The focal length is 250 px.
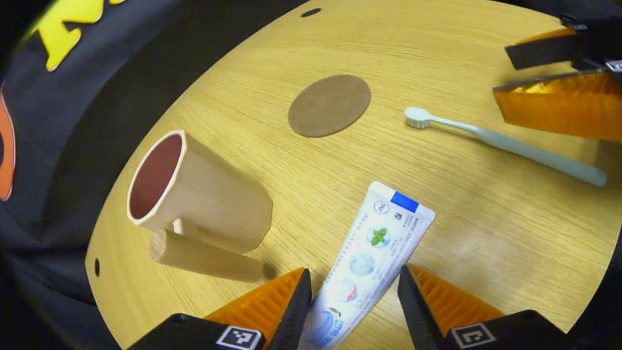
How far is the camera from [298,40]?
364 millimetres

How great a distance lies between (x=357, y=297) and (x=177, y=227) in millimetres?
108

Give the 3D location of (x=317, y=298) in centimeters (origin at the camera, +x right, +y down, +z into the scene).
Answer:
(0.1, 8.5, 12.9)

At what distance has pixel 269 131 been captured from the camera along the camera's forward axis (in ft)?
0.821

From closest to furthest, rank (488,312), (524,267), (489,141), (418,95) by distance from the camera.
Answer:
(488,312) < (524,267) < (489,141) < (418,95)

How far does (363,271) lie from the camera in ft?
0.373

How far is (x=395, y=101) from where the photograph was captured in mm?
204

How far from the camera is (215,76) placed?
0.425 m

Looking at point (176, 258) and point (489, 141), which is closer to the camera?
point (176, 258)

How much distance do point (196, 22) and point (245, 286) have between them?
0.600 meters

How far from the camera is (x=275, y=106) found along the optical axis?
0.271 metres

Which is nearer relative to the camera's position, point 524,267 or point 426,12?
point 524,267

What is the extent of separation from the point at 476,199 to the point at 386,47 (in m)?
0.240

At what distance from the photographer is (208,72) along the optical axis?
470 millimetres

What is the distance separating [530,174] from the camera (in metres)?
0.120

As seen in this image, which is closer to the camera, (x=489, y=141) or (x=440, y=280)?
(x=440, y=280)

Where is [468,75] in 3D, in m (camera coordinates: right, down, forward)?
(0.153, -0.116, 0.186)

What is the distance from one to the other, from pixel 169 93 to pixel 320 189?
49.3 cm

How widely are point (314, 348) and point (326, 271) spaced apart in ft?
0.203

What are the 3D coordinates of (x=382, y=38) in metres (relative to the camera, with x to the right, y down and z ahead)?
(0.088, -0.214, 0.273)

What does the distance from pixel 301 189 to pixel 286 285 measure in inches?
3.73

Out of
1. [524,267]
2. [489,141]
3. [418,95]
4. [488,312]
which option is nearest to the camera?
[488,312]

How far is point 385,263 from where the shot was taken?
111 mm
